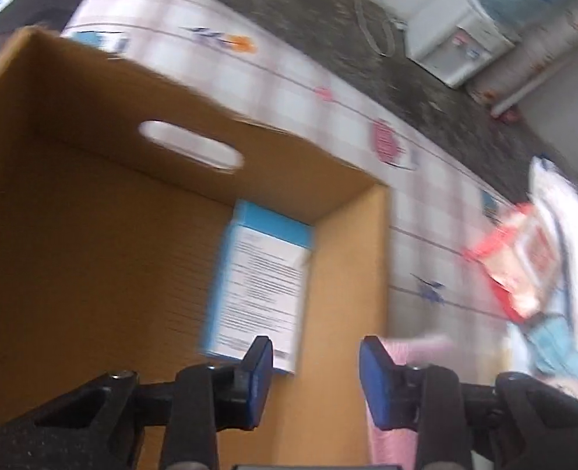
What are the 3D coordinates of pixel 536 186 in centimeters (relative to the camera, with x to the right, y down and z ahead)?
(45.1, -9.2, 70.1)

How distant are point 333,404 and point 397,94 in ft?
4.594

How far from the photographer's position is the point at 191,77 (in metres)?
0.421

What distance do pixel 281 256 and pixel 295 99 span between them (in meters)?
0.211

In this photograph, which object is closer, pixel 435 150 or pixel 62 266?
pixel 62 266

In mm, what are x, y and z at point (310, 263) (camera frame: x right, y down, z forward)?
(18, 24, 369)

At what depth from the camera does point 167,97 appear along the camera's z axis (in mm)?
271

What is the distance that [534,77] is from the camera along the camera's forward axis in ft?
5.413

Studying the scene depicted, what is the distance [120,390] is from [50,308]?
23.7cm

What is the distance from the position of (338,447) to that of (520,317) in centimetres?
37.6

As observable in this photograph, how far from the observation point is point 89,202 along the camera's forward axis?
32.1 centimetres

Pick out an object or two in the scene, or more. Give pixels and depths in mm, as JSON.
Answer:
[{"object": "open cardboard box", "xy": [39, 220], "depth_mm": 296}]

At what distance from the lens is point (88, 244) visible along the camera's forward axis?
1.021ft

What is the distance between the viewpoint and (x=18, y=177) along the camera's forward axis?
0.295 m

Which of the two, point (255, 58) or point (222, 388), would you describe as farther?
point (255, 58)

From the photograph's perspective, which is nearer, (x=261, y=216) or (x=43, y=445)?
(x=43, y=445)

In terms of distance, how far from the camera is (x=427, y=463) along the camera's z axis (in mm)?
60

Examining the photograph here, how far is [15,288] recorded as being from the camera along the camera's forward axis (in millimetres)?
271
